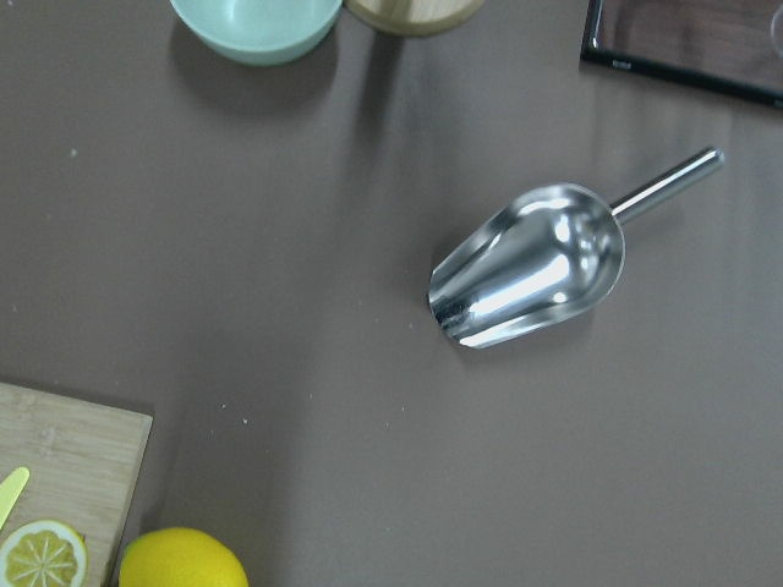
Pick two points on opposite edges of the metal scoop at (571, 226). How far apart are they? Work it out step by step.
True size ≈ 8.9 cm
Edge pixels: (542, 187), (614, 283)
Size in the image = √((614 - 542)² + (283 - 187)²) = 120 px
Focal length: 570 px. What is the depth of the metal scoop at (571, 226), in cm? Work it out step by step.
Distance from the camera = focal length × true size / size in the image = 570 × 8.9 / 120 = 42.3 cm
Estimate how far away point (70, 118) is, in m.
0.444
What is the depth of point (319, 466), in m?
0.418
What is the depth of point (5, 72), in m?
0.446
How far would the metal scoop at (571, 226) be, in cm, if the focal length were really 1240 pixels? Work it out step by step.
Distance from the camera = focal length × true size / size in the image = 1240 × 8.9 / 120 = 92.0 cm
